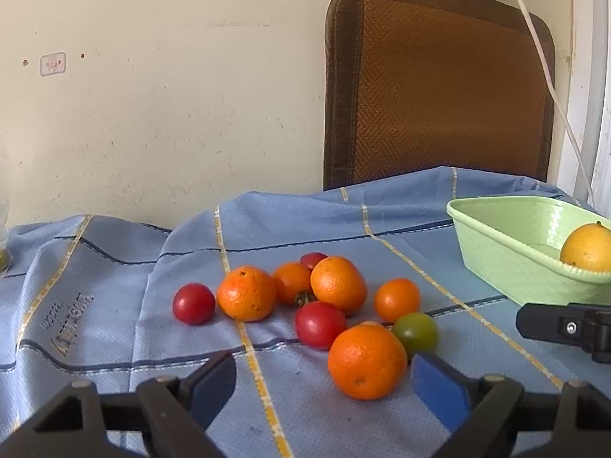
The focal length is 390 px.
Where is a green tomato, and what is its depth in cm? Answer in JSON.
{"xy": [416, 329], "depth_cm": 20.4}
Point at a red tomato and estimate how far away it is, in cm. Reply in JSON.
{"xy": [318, 322], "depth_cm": 21.2}
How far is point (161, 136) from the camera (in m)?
0.381
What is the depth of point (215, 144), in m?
0.405
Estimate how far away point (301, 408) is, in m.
0.178
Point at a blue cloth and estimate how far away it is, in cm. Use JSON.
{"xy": [82, 301], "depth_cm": 25.7}
